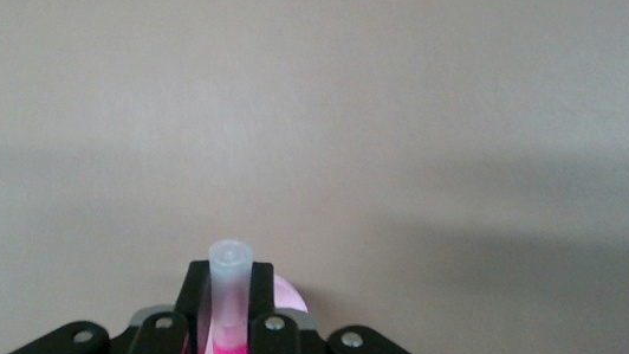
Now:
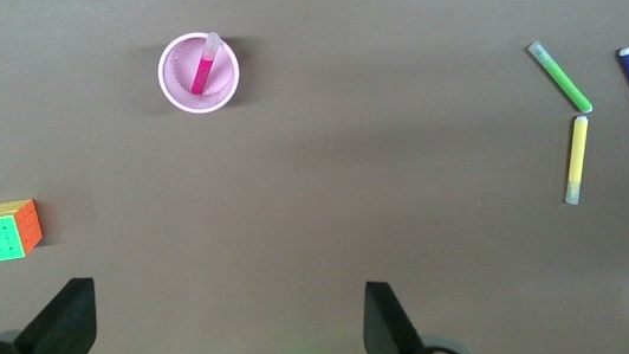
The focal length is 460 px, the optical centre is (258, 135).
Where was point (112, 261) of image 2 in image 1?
out of view
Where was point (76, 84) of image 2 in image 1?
[75, 307]
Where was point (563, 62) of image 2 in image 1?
out of view
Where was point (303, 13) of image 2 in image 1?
[433, 273]
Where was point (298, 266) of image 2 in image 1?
out of view
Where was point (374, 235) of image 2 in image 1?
out of view
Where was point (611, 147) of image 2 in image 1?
out of view
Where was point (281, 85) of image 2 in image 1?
out of view
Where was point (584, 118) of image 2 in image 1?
out of view
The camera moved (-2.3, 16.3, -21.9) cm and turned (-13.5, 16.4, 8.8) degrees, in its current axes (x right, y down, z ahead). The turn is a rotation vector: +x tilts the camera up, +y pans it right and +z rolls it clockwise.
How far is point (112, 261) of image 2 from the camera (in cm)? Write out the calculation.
Same point in image 1: out of view, so can't triangulate
Depth by eye ≈ 66.3 cm
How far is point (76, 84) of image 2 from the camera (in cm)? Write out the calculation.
Same point in image 1: (75, 307)
Lens distortion: small
Without the rotation = (75, 307) rotated by (13.5, -16.4, -8.8) degrees = (-56, 247)
Parallax in y = 247 - 84 = 163 px
Pixels from centre = 247 - 135 = 112 px
Depth = (focal length * move down - pixels from centre * move ahead) / parallax = (460 * 16.3 - 112 * (-21.9)) / 163 = (7498 - (-2452.8)) / 163 = 9950.8 / 163 = 61.0 cm
